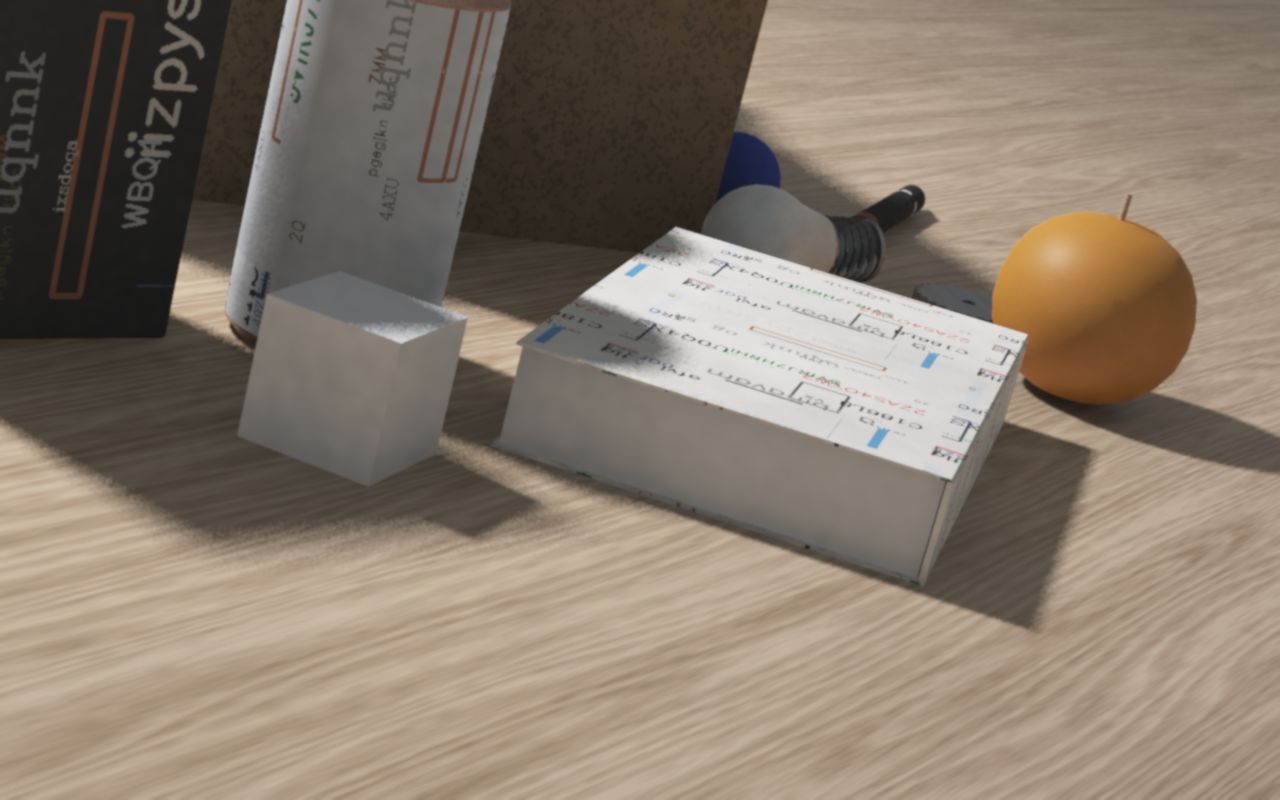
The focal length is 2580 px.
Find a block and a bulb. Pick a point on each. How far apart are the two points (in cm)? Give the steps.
Block: pixel (351, 376), depth ≈ 69.7 cm
Bulb: pixel (797, 233), depth ≈ 96.9 cm
Offset across the image ≈ 14.8 cm
Depth offset = 96.9 - 69.7 = 27.2 cm
Straight-line distance = sqrt(offset across the image^2 + depth offset^2) = sqrt(14.8^2 + 27.2^2) = 31.0 cm
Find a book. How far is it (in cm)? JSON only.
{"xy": [769, 399], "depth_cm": 75.6}
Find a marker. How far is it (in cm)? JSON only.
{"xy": [895, 207], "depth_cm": 116.1}
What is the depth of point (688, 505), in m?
0.75
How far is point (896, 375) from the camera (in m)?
0.81
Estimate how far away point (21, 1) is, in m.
0.70
